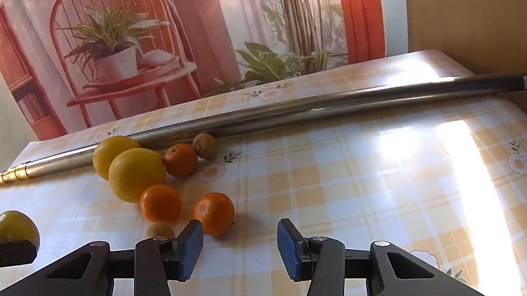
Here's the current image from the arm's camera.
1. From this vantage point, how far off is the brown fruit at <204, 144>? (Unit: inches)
12.1 inches.
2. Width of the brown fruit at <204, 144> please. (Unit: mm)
28 millimetres.
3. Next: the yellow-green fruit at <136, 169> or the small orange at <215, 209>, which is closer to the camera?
The small orange.
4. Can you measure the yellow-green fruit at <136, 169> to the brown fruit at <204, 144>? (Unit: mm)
79 millimetres.
